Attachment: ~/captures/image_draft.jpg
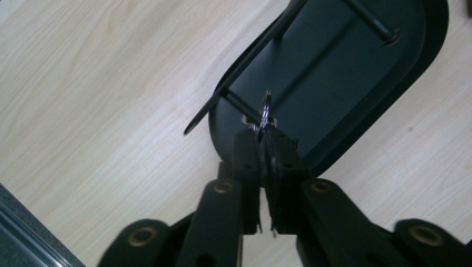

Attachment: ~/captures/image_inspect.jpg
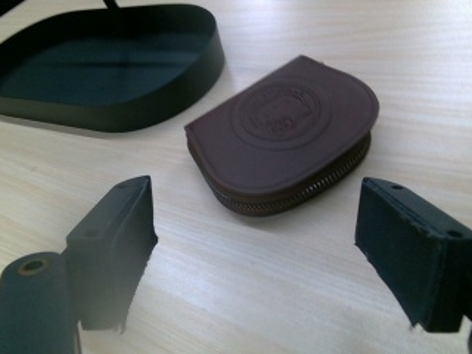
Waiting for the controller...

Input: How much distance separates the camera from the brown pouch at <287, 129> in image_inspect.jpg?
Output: 18.4cm
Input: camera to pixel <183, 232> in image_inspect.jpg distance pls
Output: 18.8cm
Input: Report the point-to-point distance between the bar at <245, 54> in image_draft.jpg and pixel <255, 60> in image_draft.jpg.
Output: 1.4cm
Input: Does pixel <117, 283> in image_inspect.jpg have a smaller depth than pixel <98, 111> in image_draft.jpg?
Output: yes
